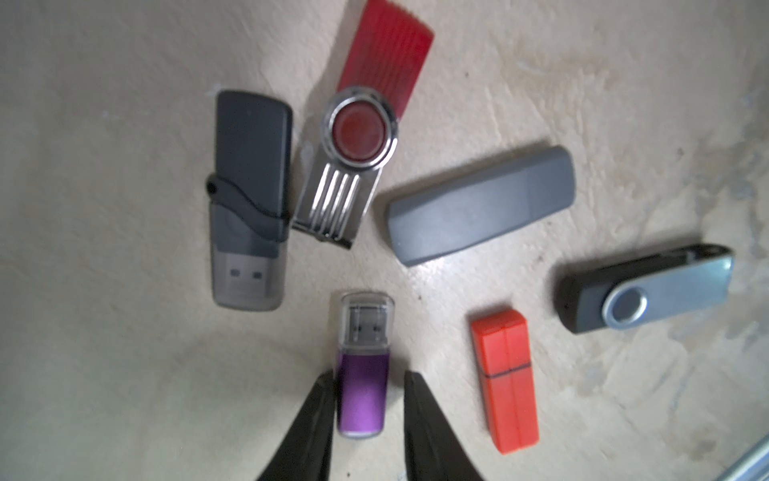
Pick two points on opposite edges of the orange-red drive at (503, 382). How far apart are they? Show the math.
Real size ≈ 1.9 cm
Edge pixels: (482, 386), (532, 377)
Size in pixels = √((532 - 482)² + (386 - 377)²) = 51 px
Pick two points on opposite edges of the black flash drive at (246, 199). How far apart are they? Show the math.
Real size ≈ 1.9 cm
Edge pixels: (210, 199), (287, 201)
Size in pixels = √((287 - 210)² + (201 - 199)²) = 77 px
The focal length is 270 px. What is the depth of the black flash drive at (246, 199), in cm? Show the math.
Distance = focal length × real size / size in pixels = 270 × 1.9 / 77 = 6.7 cm
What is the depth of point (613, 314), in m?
0.087
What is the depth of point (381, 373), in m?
0.085
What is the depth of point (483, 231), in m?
0.076
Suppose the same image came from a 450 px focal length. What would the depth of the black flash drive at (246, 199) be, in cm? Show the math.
Distance = focal length × real size / size in pixels = 450 × 1.9 / 77 = 11.1 cm
